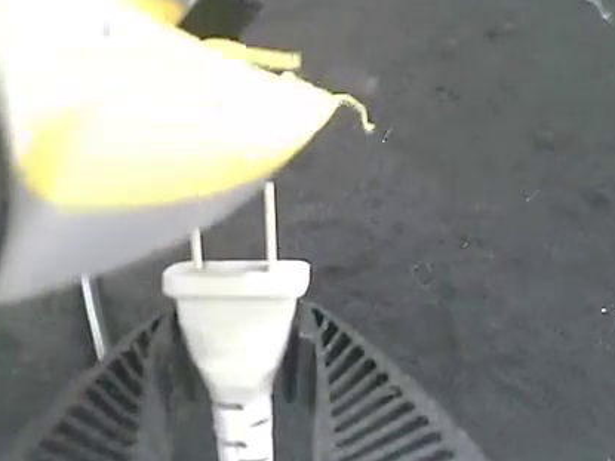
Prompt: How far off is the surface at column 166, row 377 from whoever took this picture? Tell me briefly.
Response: That's 4.4 in.

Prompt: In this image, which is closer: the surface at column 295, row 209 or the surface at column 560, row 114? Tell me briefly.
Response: Should be the surface at column 295, row 209.

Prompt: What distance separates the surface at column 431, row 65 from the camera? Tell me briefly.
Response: Approximately 9.3 in.

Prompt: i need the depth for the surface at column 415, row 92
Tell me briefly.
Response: The surface at column 415, row 92 sits about 9.0 in away.

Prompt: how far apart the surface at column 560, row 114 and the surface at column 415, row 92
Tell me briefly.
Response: approx 2.2 in

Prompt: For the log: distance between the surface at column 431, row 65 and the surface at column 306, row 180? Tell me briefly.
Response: 2.6 in or so.

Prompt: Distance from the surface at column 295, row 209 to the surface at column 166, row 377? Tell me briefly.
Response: Around 3.8 in.

